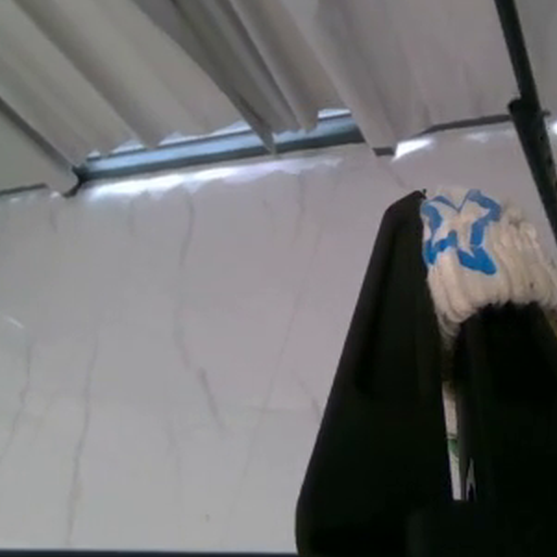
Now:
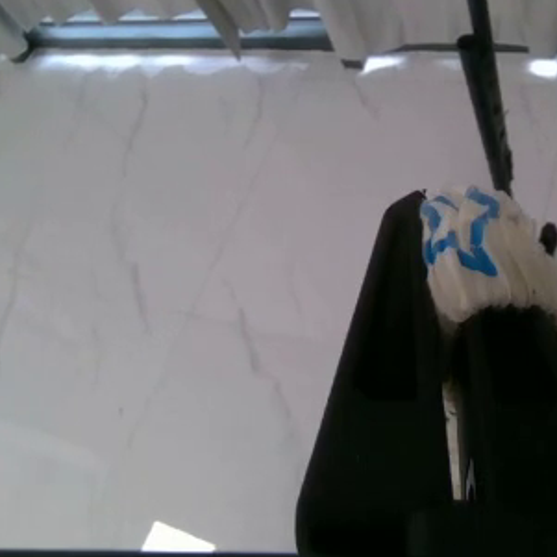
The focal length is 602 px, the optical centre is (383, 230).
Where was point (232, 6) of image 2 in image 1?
[263, 112]
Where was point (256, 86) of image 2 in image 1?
[296, 185]
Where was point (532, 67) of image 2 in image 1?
[556, 128]
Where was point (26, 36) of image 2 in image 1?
[76, 171]
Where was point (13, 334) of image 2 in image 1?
[91, 454]
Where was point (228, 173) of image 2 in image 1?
[281, 269]
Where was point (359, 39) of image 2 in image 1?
[388, 127]
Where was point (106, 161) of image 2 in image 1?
[162, 275]
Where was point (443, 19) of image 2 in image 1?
[463, 97]
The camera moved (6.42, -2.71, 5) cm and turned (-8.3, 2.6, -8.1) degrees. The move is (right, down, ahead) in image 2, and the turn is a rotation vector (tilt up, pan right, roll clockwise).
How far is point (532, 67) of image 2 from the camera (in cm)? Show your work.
Same point in image 1: (556, 128)
Lens distortion: small
Without the rotation = (556, 128) rotated by (8.3, -2.6, 8.1) degrees = (551, 62)
Parallax in x = 551 − 532 = 19 px
Pixels from centre = 551 − 383 = 168 px
Depth = (focal length × move right − pixels from centre × move ahead) ÷ parallax = (602 × 6.42 − 168 × 5) ÷ 19 = (3864.84 − 840) ÷ 19 = 3024.84 ÷ 19 = 159.2 cm
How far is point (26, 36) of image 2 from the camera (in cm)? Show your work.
Same point in image 1: (76, 171)
Lens distortion: too large to triangulate
Depth by eye ≈ 227.6 cm
